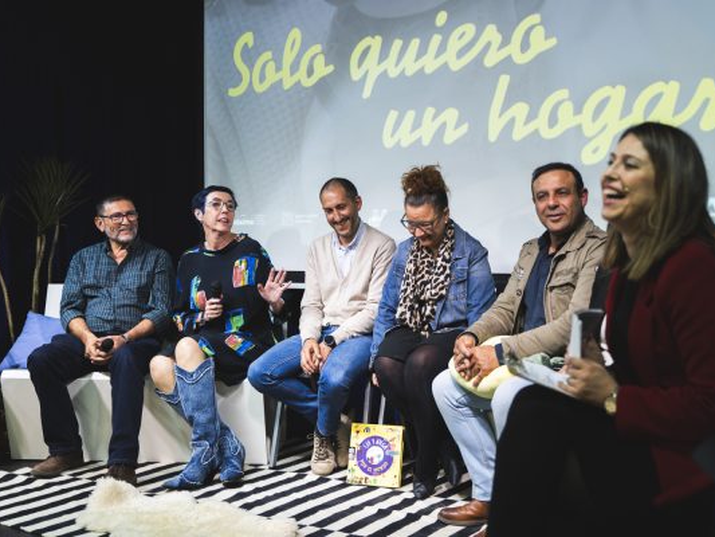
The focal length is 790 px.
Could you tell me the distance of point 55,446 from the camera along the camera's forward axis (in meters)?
3.42

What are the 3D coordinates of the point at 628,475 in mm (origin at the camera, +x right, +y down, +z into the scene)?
(498, 381, 1444)

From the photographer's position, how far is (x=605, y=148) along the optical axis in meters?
3.72

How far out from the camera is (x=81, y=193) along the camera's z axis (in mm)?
4687

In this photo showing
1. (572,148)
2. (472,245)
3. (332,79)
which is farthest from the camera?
(332,79)

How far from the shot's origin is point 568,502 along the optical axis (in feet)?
4.93

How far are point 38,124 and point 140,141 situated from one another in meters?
0.66

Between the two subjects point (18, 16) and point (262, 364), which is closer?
point (262, 364)

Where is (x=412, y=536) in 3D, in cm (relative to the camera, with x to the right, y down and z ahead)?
(18, 85, 252)

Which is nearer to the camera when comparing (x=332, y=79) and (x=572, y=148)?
(x=572, y=148)

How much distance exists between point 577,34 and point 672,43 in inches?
17.3

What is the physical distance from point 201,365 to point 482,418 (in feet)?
3.96

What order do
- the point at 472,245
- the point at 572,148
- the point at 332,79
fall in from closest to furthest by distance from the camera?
the point at 472,245, the point at 572,148, the point at 332,79

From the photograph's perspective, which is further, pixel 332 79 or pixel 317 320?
pixel 332 79

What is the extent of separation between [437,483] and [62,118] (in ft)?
10.1

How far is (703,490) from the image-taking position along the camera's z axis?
53.2 inches

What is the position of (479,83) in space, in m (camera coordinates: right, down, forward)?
(0.62, -0.94, 4.01)

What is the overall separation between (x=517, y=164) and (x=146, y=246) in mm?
1857

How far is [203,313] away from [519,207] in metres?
1.62

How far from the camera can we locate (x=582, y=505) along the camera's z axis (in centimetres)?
148

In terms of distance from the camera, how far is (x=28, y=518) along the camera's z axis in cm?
275

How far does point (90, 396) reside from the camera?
3.56 metres

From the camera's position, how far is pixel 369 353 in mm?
3328
